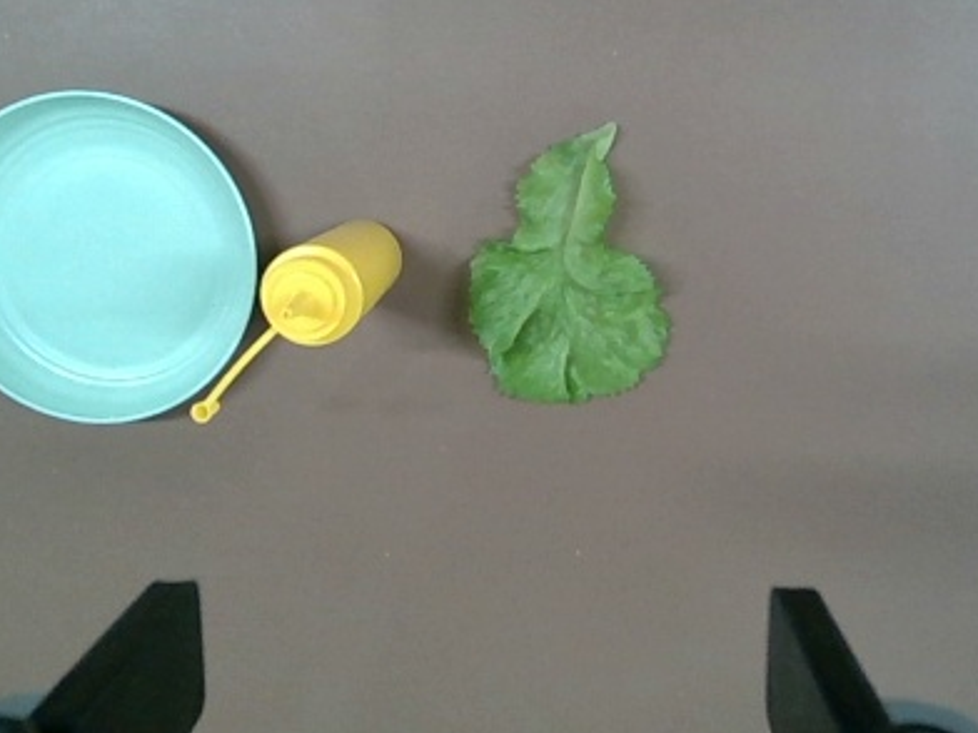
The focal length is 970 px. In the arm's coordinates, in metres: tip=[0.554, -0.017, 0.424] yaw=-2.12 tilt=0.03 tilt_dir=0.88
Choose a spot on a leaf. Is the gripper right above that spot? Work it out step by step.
Leaf: at (565, 310)
Going straight down, the gripper lands at: (551, 281)
Gap right in the picture: about 0.007 m
Gap up in the picture: about -0.018 m
Picture right, in the arm's axes = (cos(yaw), sin(yaw)) = (cos(-2.12), sin(-2.12)) = (-0.522, -0.853)
Picture up, in the arm's axes = (-sin(yaw), cos(yaw)) = (0.853, -0.522)
Move = gap right * picture right + gap up * picture up = 0.007 * (-0.522, -0.853) + (-0.018) * (0.853, -0.522) = (-0.019, 0.003) m
Goal = tip + move = (0.554, -0.017) + (-0.019, 0.003) = (0.535, -0.014) m
Length of the move = sqrt((-0.019)^2 + 0.003^2) = 0.019 m
Lined up (within 0.02 m)? 0.019 < 0.02, so yes
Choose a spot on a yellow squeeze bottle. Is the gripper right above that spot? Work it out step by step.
Yellow squeeze bottle: at (328, 280)
Going straight down, the gripper lands at: (551, 281)
Gap right in the picture: about -0.098 m
Gap up in the picture: about 0.020 m
Picture right, in the arm's axes = (cos(yaw), sin(yaw)) = (cos(-2.12), sin(-2.12)) = (-0.522, -0.853)
Picture up, in the arm's axes = (-sin(yaw), cos(yaw)) = (0.853, -0.522)
Move = gap right * picture right + gap up * picture up = -0.098 * (-0.522, -0.853) + 0.020 * (0.853, -0.522) = (0.068, 0.073) m
Goal = tip + move = (0.554, -0.017) + (0.068, 0.073) = (0.622, 0.056) m
Length of the move = sqrt(0.068^2 + 0.073^2) = 0.100 m
Lined up (within 0.02 m)? 0.100 >= 0.02, so no
